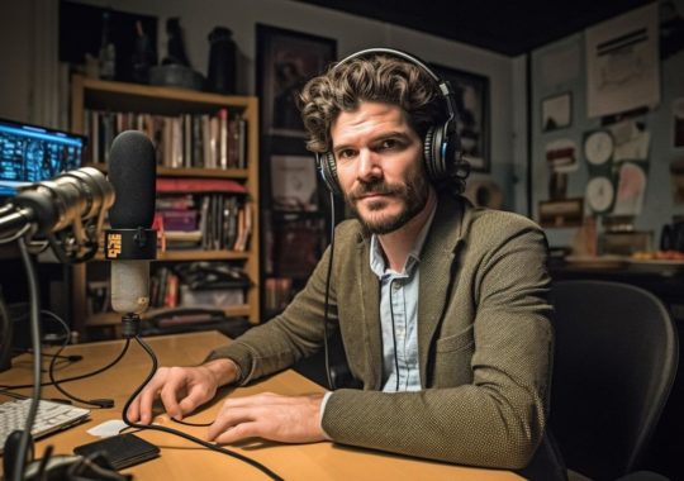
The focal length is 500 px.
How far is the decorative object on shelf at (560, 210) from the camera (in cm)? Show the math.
Endpoints: (537, 213), (583, 212)
Physical size ≈ 28.3 cm
Size in pixels = √((583 − 537)² + (213 − 212)²) = 46 px
Depth = focal length × physical size / size in pixels = 500 × 28.3 / 46 = 307.6 cm
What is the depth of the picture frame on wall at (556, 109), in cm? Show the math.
Endpoints: (556, 95), (556, 129)
Physical size ≈ 21.6 cm
Size in pixels = 129 − 95 = 34 px
Depth = focal length × physical size / size in pixels = 500 × 21.6 / 34 = 317.6 cm
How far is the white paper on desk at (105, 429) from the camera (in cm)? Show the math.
Endpoints: (87, 433), (126, 424)
Physical size ≈ 5.9 cm
Size in pixels = √((126 − 87)² + (433 − 424)²) = 40 px
Depth = focal length × physical size / size in pixels = 500 × 5.9 / 40 = 73.8 cm
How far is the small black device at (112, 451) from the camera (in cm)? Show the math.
Endpoints: (74, 449), (159, 455)
Physical size ≈ 11.2 cm
Size in pixels = √((159 − 74)² + (455 − 449)²) = 85 px
Depth = focal length × physical size / size in pixels = 500 × 11.2 / 85 = 65.9 cm
